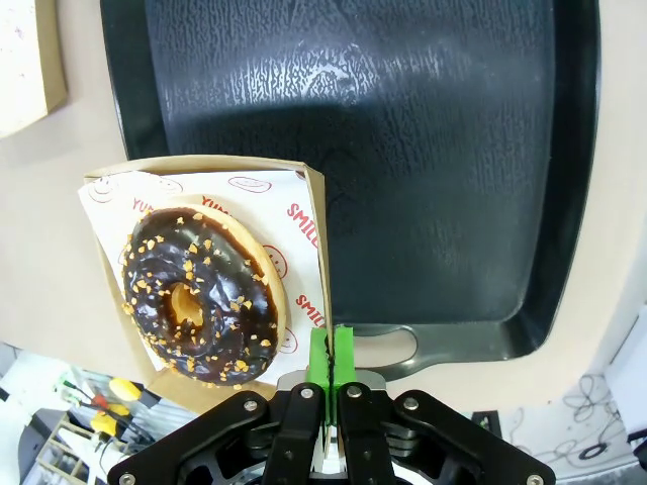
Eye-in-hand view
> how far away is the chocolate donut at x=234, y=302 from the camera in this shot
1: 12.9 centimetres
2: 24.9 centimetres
1: 12.9 centimetres
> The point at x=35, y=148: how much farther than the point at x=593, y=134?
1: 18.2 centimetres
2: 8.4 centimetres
2: 8.4 centimetres
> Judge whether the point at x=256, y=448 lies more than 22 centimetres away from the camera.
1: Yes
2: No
2: No
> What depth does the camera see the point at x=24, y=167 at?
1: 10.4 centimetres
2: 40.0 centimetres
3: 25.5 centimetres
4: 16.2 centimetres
3: 25.5 centimetres
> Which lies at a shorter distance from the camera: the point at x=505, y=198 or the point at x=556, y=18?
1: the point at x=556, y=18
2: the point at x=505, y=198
1: the point at x=556, y=18
